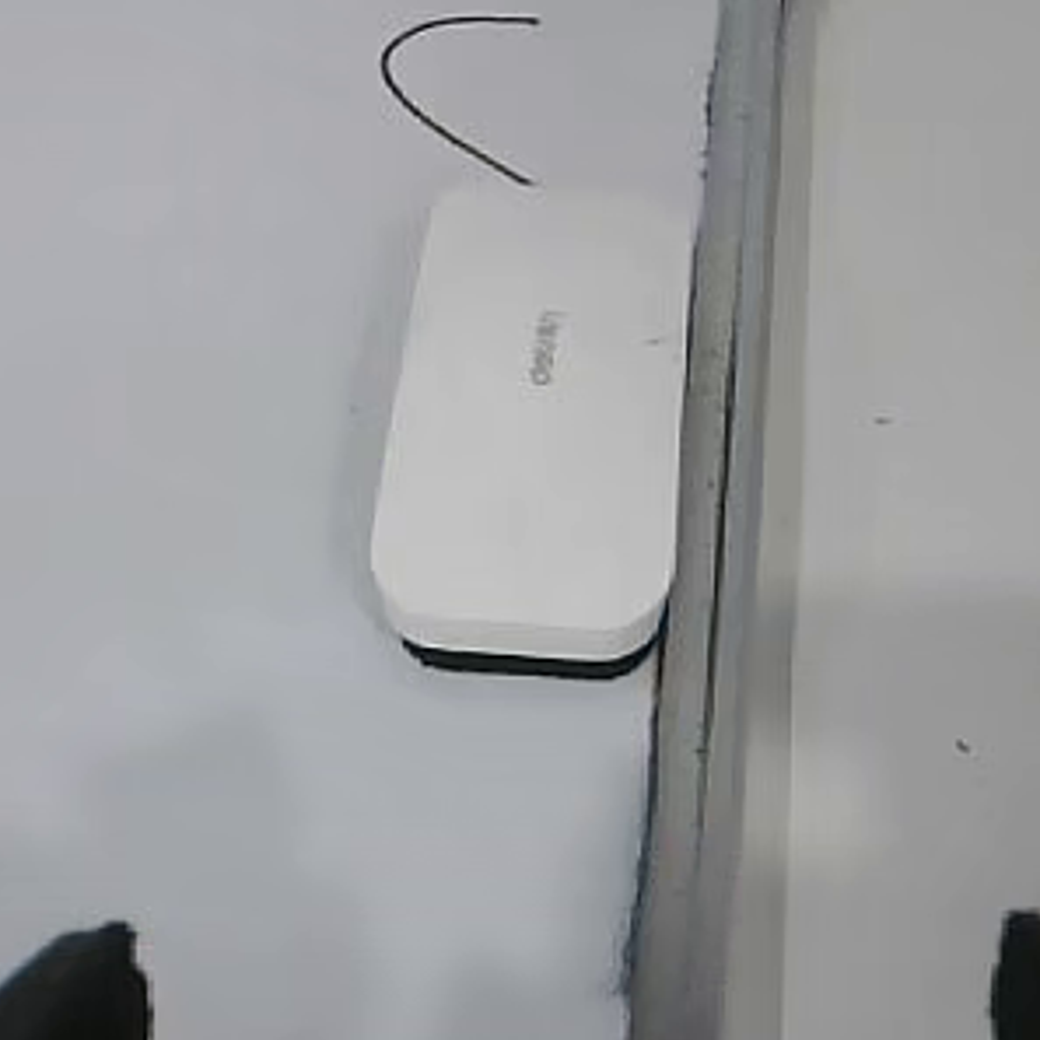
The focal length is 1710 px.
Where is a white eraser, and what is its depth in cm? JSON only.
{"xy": [530, 477], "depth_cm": 35.6}
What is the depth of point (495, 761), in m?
0.349
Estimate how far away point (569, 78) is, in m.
0.483
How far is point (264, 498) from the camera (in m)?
0.391
